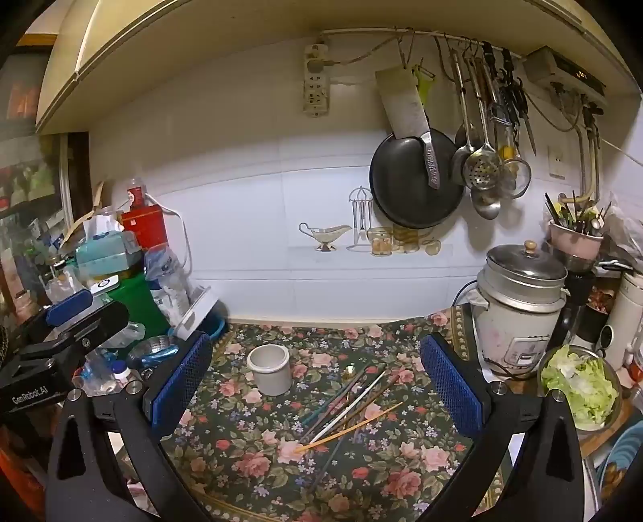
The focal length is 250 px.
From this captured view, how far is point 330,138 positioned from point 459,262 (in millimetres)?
470

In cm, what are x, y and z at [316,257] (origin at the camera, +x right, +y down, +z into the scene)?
(0.4, -2.1, 66.5)

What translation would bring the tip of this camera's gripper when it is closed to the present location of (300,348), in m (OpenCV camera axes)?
(-0.040, 0.194, 0.538)

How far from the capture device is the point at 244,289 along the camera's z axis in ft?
2.424

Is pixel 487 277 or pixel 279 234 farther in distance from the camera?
pixel 279 234

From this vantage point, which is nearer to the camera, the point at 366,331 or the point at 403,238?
the point at 403,238

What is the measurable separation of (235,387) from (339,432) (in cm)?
27.5

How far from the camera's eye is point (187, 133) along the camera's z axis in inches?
23.09

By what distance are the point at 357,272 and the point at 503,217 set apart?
0.453 meters

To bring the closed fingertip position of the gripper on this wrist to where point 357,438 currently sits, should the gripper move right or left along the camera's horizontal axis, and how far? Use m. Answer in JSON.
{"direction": "right", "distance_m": 0.080}

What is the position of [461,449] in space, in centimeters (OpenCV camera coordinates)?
(27.1, 34.0, 30.1)

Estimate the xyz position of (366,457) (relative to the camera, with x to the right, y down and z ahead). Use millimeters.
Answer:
(93, 343, 339)

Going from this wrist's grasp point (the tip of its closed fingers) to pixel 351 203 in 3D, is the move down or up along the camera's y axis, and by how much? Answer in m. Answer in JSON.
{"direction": "up", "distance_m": 0.190}

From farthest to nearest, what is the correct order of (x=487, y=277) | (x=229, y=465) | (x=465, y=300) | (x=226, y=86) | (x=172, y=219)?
(x=172, y=219)
(x=465, y=300)
(x=226, y=86)
(x=487, y=277)
(x=229, y=465)

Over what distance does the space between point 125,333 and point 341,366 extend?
51.4 cm

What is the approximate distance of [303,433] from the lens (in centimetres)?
40.4

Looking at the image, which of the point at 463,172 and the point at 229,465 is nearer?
the point at 229,465

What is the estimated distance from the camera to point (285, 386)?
1.674 ft

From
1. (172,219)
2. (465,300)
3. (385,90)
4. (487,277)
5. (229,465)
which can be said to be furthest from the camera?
(172,219)

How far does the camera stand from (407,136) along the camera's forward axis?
0.443 meters

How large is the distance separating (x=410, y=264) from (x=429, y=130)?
1.142 ft

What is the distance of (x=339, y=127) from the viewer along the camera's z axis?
1.746 ft

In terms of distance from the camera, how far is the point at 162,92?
1.777ft

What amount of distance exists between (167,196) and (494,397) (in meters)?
0.849

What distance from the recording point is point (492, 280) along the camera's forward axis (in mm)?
457

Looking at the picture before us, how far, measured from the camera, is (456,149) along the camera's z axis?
1.484 ft

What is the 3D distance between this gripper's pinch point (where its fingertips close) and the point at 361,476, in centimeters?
37.3
